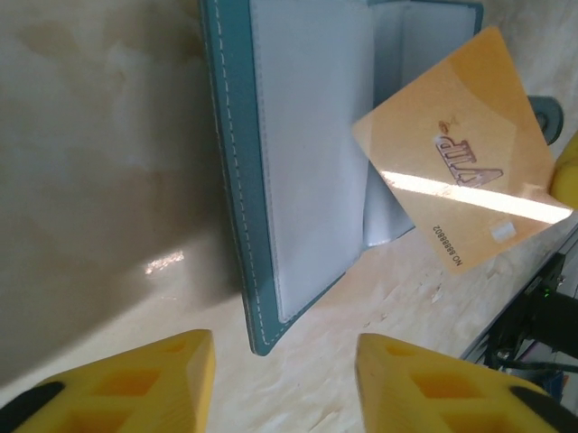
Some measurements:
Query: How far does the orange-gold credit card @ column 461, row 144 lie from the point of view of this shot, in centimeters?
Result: 12.8 cm
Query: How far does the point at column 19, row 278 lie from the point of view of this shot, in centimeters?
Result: 8.3 cm
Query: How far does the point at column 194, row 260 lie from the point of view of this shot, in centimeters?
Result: 11.2 cm
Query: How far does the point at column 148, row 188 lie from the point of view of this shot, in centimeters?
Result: 9.7 cm
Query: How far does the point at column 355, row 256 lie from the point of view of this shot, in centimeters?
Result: 14.9 cm
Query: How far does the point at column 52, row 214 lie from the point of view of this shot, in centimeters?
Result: 8.3 cm
